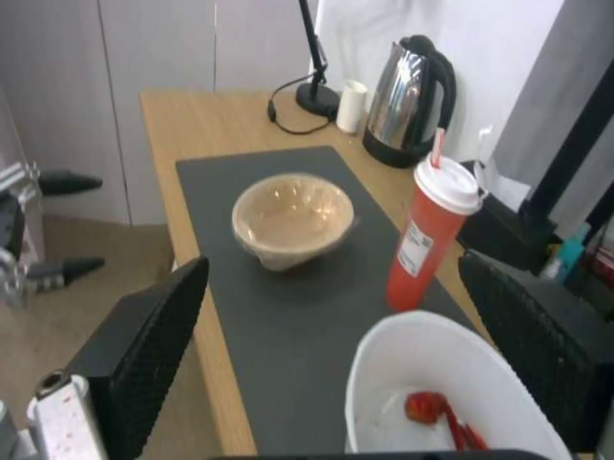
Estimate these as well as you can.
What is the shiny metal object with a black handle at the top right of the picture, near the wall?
It is an electric kettle.
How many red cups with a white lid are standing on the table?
There is one red cup with a white lid.
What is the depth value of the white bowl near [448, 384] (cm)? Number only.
40.6
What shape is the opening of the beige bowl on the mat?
Round
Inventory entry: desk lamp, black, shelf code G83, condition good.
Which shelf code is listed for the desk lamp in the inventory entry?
G83
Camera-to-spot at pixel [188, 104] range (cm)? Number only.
79.4
